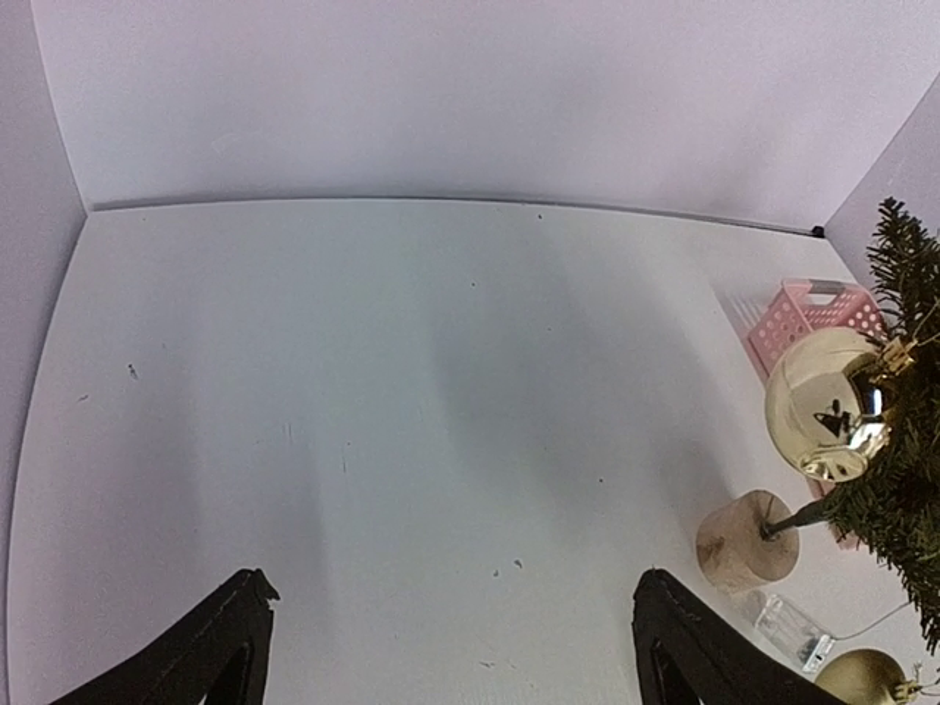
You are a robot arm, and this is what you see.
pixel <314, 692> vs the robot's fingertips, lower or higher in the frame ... Lower
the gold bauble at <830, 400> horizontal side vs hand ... Right
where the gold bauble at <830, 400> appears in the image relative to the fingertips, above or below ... Above
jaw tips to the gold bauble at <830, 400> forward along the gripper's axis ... 5.8 centimeters
